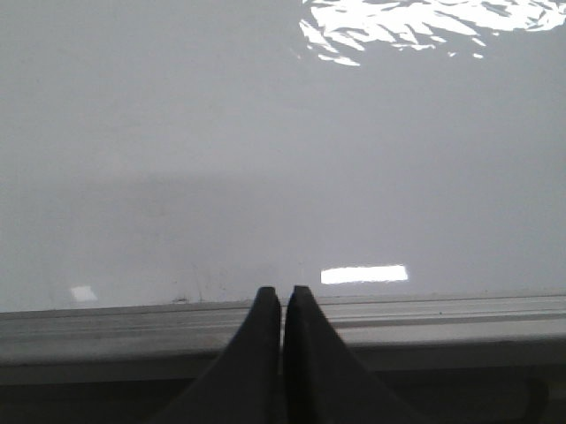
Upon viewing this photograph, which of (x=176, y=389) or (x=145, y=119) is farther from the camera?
(x=145, y=119)

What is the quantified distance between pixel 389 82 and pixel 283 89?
52 mm

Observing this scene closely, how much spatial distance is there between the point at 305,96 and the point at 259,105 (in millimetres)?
23

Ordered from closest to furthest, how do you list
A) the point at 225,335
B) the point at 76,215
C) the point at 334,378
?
1. the point at 334,378
2. the point at 225,335
3. the point at 76,215

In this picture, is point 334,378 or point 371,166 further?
point 371,166

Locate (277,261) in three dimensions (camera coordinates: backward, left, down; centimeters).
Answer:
(-18.9, 0.3, 2.9)

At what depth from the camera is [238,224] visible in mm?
193

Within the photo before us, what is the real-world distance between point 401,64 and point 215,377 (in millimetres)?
185

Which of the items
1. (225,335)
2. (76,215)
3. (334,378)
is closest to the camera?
(334,378)

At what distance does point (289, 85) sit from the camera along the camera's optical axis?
0.210 metres

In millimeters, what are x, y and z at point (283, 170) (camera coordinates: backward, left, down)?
(-199, 0, -11)

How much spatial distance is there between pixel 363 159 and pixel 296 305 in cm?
11.5

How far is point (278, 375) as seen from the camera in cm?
8.9

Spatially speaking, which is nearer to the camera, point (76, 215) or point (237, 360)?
point (237, 360)

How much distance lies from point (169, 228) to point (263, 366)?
0.126 m

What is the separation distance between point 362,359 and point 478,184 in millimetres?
99

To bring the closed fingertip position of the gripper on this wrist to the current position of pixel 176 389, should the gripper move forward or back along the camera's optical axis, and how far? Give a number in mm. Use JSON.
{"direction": "forward", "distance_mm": 43}

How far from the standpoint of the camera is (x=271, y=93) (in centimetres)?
20.8

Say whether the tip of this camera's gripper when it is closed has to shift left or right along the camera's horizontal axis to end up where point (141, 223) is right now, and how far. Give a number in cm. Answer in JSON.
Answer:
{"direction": "left", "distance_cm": 6.2}

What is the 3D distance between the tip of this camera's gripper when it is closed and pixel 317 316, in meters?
0.023

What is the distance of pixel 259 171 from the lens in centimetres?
19.8

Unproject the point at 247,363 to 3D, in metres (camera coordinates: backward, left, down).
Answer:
(-0.076, 0.006, 0.030)

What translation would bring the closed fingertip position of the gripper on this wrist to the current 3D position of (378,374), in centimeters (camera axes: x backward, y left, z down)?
(-4.3, -3.5, 3.2)

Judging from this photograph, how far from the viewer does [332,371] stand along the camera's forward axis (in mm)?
75

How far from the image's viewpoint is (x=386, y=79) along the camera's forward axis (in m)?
0.213

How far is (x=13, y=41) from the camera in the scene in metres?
0.196

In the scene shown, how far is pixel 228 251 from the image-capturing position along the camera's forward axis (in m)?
0.190
